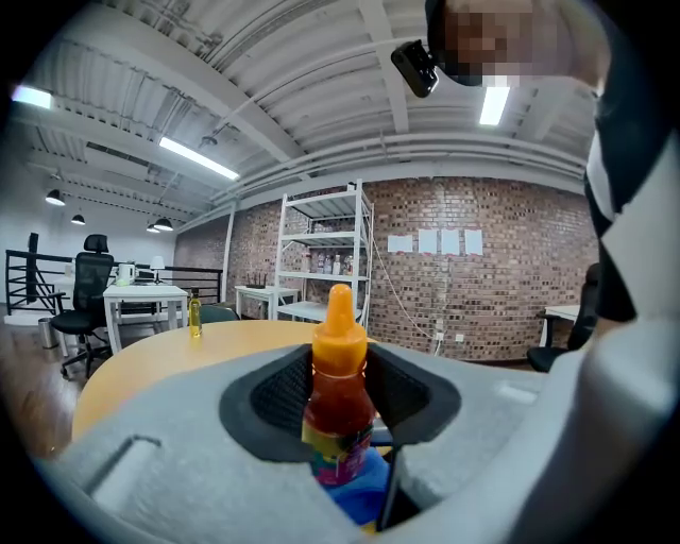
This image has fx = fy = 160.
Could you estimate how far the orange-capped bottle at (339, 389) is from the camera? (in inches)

3.3

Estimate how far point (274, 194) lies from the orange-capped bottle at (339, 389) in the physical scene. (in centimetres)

334.7

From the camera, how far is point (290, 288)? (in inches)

98.3

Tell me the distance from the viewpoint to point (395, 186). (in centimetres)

196.6

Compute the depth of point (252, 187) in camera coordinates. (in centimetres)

263.2

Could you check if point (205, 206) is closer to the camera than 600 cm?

yep

